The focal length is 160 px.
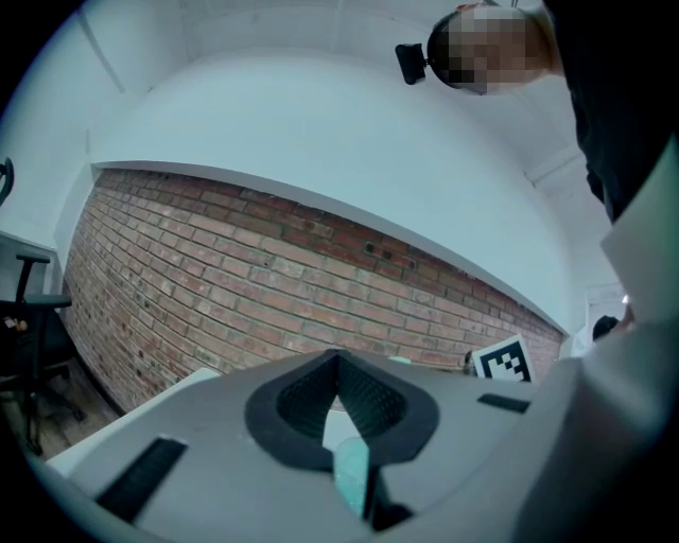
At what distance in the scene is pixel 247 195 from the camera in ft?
1.810

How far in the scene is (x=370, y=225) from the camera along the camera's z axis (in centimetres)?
53.6

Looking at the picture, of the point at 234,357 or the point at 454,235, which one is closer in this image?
the point at 234,357

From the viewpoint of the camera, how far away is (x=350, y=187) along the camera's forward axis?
0.465m

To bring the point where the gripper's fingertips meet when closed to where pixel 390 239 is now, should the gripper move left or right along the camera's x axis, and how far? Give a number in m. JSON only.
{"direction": "right", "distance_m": 0.206}

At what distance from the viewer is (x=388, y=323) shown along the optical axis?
559 millimetres

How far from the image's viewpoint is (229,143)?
1.396 ft

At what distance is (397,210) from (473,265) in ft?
1.293

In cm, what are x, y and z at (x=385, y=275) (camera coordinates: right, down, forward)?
(18.1, 1.6, 58.8)

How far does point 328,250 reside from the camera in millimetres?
568

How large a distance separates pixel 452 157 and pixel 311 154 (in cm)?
70.1

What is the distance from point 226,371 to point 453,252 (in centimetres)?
91.2

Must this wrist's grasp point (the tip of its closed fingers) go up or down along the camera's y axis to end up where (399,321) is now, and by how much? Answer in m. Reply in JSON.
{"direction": "down", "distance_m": 0.139}

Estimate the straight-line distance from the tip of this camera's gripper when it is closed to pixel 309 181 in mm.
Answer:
476

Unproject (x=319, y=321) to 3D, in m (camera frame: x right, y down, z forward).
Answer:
(-0.059, 0.172, 0.523)

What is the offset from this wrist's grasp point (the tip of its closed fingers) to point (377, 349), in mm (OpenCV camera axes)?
(136, 231, 427)

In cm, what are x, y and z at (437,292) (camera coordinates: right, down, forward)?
(42.7, 9.0, 61.5)

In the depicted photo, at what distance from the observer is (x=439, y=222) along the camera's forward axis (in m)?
0.504

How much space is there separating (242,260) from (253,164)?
32.4 cm

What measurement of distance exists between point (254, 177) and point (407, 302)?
700 mm

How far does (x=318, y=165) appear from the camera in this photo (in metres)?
0.461

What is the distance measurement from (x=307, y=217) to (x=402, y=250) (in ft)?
1.296

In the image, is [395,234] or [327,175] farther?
[395,234]

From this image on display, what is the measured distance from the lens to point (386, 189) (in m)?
0.486
